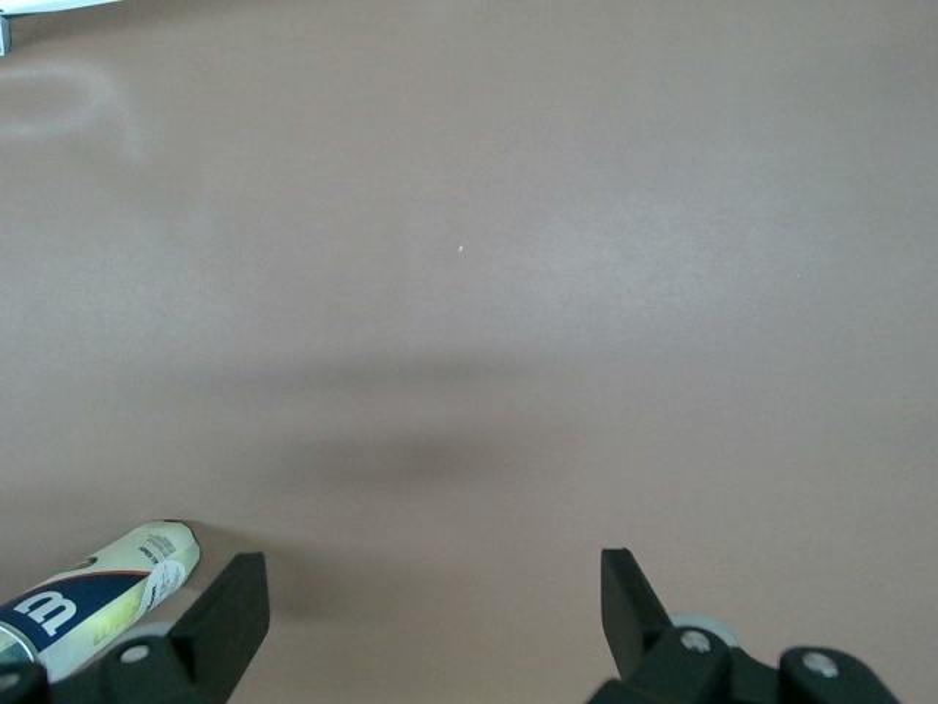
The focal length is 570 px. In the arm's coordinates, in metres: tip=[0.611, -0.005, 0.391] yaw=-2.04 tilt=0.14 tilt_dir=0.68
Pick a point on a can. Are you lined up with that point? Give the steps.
Can: at (74, 615)
Where the gripper would land: (507, 391)
Gap right in the picture ≈ -0.316 m
Gap up in the picture ≈ -0.147 m
Picture right, in the arm's axes = (cos(yaw), sin(yaw)) = (cos(-2.04), sin(-2.04)) = (-0.452, -0.892)
Picture up, in the arm's axes = (-sin(yaw), cos(yaw)) = (0.892, -0.452)
Move = gap right × picture right + gap up × picture up = -0.316 × (-0.452, -0.892) + (-0.147) × (0.892, -0.452) = (0.012, 0.348) m
Target = tip + move = (0.611, -0.005) + (0.012, 0.348) = (0.623, 0.343) m
Distance to move = √(0.012² + 0.348²) = 0.348 m
Lined up (within 0.02 m)? 0.348 ≥ 0.02, so no
